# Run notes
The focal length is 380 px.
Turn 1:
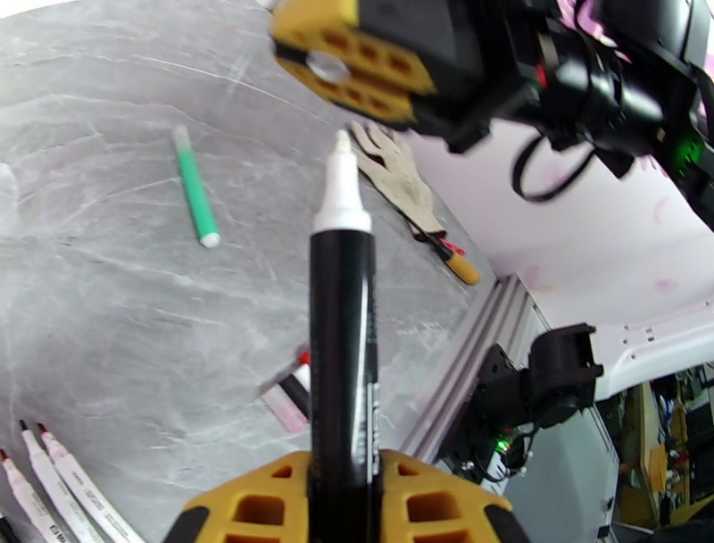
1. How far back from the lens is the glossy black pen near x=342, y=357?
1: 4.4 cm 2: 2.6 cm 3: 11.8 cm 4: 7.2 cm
4
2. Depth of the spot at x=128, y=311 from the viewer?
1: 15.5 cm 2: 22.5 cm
2
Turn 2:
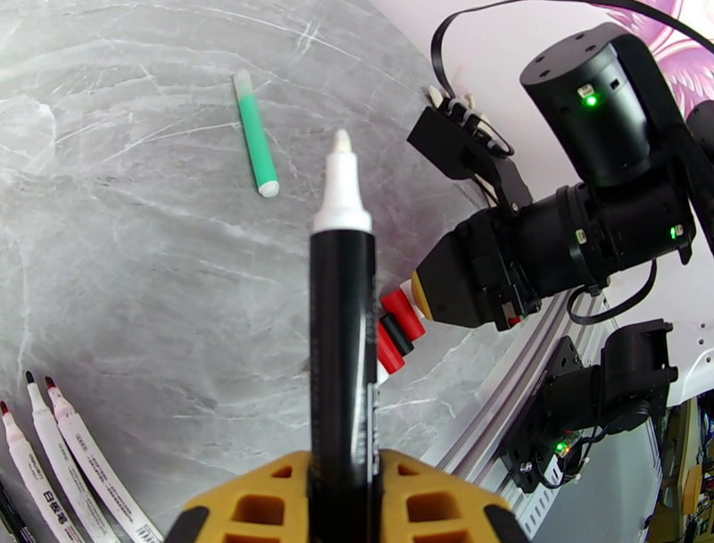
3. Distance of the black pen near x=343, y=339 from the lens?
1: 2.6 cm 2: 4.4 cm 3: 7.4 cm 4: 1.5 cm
3
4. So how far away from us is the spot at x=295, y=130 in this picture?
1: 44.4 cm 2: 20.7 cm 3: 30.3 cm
3
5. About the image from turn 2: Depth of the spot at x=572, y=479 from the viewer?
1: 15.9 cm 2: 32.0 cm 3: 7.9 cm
2
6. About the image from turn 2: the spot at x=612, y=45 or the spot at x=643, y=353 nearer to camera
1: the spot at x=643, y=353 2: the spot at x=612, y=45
2
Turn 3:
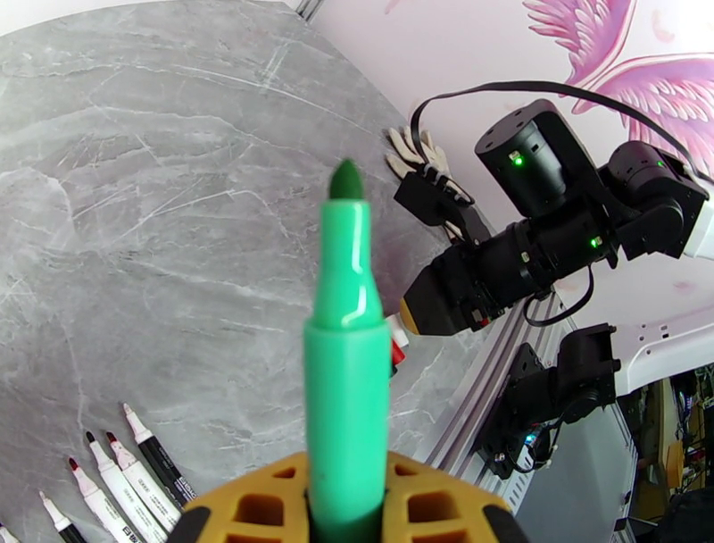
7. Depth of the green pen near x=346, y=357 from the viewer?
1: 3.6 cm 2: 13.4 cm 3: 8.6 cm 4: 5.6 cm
4
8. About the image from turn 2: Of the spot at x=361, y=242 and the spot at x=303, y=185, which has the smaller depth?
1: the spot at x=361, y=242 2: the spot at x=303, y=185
1
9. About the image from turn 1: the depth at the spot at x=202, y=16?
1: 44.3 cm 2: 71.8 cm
1
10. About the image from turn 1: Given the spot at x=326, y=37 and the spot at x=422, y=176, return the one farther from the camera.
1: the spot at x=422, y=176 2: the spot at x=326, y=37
1
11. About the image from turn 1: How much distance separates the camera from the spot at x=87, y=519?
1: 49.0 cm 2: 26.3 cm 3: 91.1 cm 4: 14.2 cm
4
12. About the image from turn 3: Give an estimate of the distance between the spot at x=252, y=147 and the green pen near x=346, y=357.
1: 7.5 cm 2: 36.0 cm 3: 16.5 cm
2
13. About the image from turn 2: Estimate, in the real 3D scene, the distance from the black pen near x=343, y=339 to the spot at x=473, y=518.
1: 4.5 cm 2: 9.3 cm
1
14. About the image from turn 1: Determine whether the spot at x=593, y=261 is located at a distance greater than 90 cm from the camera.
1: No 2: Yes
1
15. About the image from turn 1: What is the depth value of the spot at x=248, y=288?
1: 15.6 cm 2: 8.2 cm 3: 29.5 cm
3
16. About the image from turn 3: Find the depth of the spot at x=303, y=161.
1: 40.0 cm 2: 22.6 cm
1
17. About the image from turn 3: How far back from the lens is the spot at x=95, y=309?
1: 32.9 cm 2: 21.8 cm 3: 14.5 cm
2
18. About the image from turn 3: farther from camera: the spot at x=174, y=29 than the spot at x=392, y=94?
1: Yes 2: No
2
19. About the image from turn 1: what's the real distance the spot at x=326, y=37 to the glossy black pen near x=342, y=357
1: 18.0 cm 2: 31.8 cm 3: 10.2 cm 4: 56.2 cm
3
